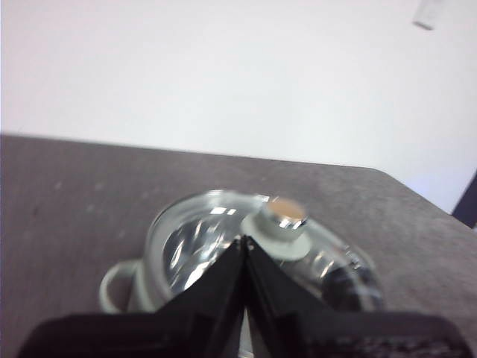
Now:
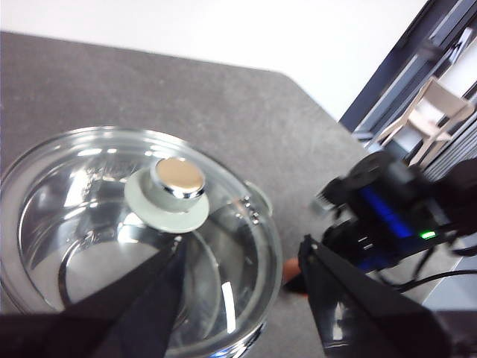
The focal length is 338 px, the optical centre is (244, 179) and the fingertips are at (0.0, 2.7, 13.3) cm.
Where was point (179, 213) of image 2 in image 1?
[285, 243]
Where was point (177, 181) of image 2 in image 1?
[282, 214]
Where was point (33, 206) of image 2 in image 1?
[173, 245]
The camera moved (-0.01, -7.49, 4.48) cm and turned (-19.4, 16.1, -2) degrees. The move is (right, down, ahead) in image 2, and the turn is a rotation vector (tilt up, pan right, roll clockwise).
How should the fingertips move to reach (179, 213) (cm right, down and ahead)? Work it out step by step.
In image 1: (285, 243)
Lens distortion: small
With the camera's turn undone = (285, 243) rotated by (19.4, -16.1, 2) degrees = (188, 126)
Shift in y = 126 - 213 = -87 px
Pixels from centre = 126 - 179 = -53 px
Depth = (focal length × move down - pixels from centre × move ahead) / shift = (338 × (-7.49) - (-53) × 4.48) / (-87) = (-2531.62 - (-237.44)) / (-87) = -2294.18 / (-87) = 26.4 cm
Right of the camera = (x - centre x) × depth / focal length = (179 - 244) × 26.4 / 338 = -5.1 cm
Down from the camera = (y - centre y) × depth / focal length = (213 - 179) × 26.4 / 338 = 2.7 cm
Offset = (right, down, depth) - fingertips = (-5.1, 2.7, 26.4) - (0.0, 2.7, 13.3) = (-5.1, 0.0, 13.1) cm
Is that point where the fingertips would close? no
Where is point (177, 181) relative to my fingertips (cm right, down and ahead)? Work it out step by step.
In image 1: (282, 214)
Lens distortion: small
With the camera's turn undone = (282, 214) rotated by (19.4, -16.1, 2) degrees = (186, 97)
Shift in y = 97 - 181 = -84 px
Pixels from centre = 97 - 179 = -82 px
Depth = (focal length × move down - pixels from centre × move ahead) / shift = (338 × (-7.49) - (-82) × 4.48) / (-84) = (-2531.62 - (-367.36)) / (-84) = -2164.26 / (-84) = 25.8 cm
Right of the camera = (x - centre x) × depth / focal length = (177 - 244) × 25.8 / 338 = -5.1 cm
Down from the camera = (y - centre y) × depth / focal length = (181 - 179) × 25.8 / 338 = 0.2 cm
Offset = (right, down, depth) - fingertips = (-5.1, 0.2, 25.8) - (0.0, 2.7, 13.3) = (-5.1, -2.5, 12.5) cm
Is that point where the fingertips would close? no
